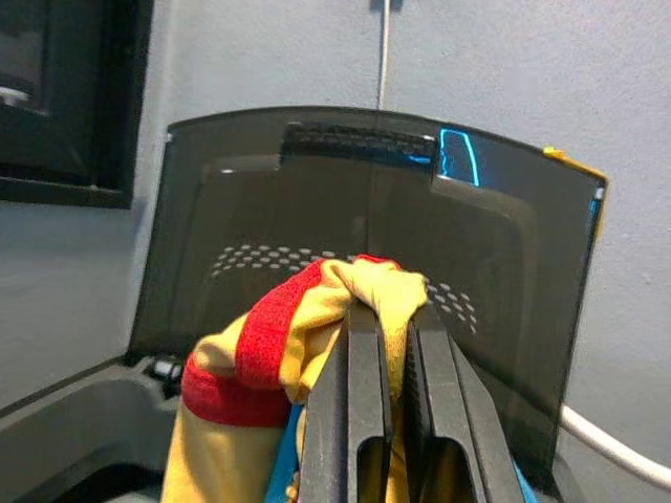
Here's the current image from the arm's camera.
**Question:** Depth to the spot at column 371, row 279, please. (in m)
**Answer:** ~0.104 m

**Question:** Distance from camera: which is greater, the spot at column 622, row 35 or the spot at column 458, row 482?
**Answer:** the spot at column 622, row 35

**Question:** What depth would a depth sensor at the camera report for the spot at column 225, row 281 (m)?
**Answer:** ~0.442 m

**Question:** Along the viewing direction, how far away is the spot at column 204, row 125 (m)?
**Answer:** ~0.446 m

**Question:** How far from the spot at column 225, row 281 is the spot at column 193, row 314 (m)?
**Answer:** ~0.052 m

